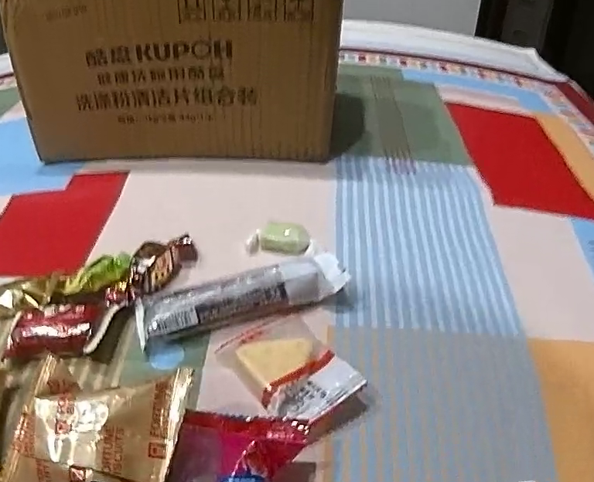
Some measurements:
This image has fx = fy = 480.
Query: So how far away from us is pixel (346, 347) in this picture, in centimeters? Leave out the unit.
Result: 21.4
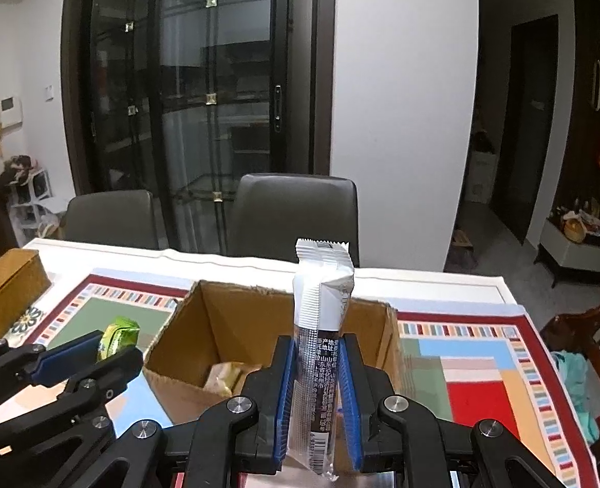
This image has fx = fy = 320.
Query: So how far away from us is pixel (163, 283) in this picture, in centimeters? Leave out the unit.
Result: 62.1
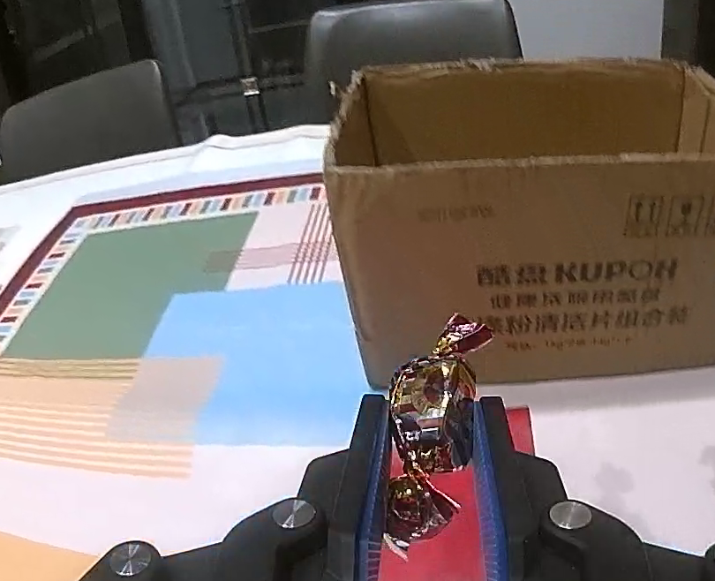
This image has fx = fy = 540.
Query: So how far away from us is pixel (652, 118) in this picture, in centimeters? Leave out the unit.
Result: 32.0
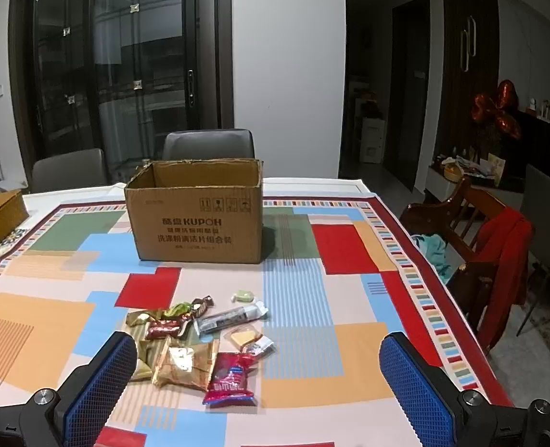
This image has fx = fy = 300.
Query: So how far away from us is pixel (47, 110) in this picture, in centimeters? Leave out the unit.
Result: 151.4
